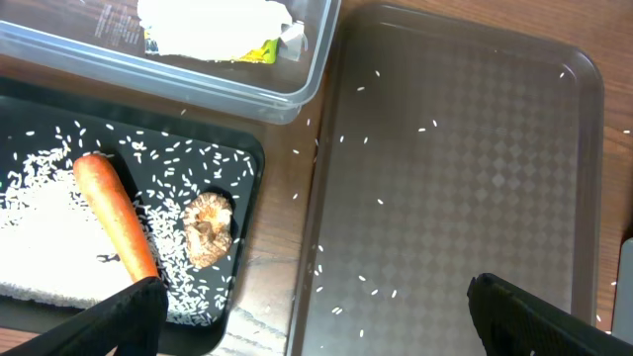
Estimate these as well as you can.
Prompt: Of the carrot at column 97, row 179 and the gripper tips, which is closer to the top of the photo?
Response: The carrot at column 97, row 179 is closer to the top edge than the gripper tips.

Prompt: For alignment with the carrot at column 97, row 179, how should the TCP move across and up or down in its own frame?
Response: It's 18.4 cm left and 4.5 cm down in the gripper's frame.

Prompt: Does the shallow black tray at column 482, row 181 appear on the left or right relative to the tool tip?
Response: I'm going with right.

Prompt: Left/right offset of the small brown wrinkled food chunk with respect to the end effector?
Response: 9.7 cm left, approximately.

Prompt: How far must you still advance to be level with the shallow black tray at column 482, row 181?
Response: Roughly 22.7 cm.

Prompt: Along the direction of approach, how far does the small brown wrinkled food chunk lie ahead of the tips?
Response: 16.9 cm ahead.

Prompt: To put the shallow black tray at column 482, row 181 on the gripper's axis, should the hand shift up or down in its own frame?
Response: It's down.

